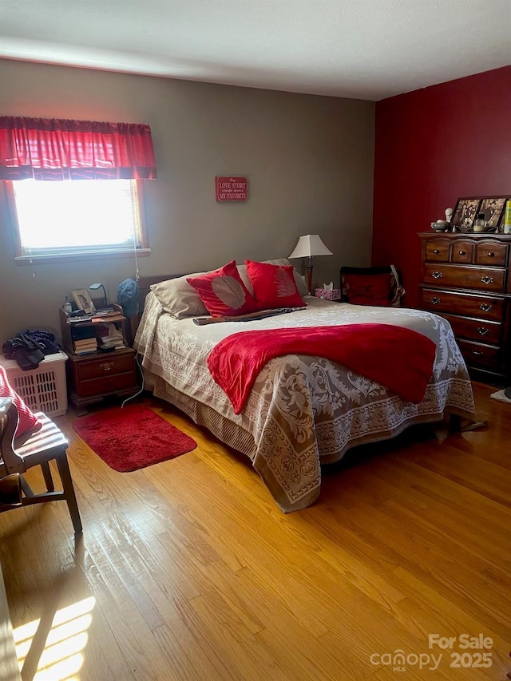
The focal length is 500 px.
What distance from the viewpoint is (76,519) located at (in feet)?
7.29

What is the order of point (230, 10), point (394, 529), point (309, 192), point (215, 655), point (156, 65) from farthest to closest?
point (309, 192) → point (156, 65) → point (230, 10) → point (394, 529) → point (215, 655)

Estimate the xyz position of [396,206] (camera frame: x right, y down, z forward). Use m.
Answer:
(1.41, -1.34, 4.95)

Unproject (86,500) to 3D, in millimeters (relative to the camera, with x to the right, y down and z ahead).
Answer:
(-844, 802, 2482)

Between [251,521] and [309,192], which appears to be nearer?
[251,521]

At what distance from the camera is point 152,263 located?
4062 millimetres

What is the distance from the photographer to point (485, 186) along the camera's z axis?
4105mm

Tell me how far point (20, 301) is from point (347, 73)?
304 cm

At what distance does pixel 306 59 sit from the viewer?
3508 millimetres

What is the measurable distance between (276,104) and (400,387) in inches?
117

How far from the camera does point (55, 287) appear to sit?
12.1ft

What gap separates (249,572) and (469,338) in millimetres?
2785

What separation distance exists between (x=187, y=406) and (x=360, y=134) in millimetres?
3344

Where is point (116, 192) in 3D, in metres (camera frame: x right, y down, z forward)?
(-1.08, -1.15, 3.86)

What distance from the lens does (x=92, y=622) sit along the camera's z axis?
1.72 metres

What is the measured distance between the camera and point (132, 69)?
11.9 feet

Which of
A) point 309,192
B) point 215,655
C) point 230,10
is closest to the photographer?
point 215,655

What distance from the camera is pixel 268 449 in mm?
2385

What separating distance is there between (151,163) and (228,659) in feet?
11.0

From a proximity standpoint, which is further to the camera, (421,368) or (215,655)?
(421,368)

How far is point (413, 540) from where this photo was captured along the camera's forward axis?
6.89 feet

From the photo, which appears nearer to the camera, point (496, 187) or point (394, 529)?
point (394, 529)

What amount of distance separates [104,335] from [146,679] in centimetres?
251
